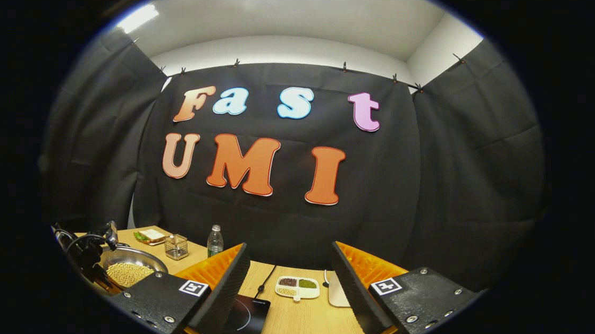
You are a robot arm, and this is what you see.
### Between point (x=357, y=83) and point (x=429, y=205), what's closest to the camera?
point (x=429, y=205)

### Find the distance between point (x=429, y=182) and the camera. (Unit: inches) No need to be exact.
26 inches

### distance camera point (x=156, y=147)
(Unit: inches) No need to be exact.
32 inches

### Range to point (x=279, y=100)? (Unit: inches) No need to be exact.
31 inches

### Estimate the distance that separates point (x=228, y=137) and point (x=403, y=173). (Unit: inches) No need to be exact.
33 inches

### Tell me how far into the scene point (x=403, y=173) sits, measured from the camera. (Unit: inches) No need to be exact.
28 inches

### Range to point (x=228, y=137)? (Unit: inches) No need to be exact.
31 inches

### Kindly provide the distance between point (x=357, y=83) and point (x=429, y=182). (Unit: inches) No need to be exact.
26 inches

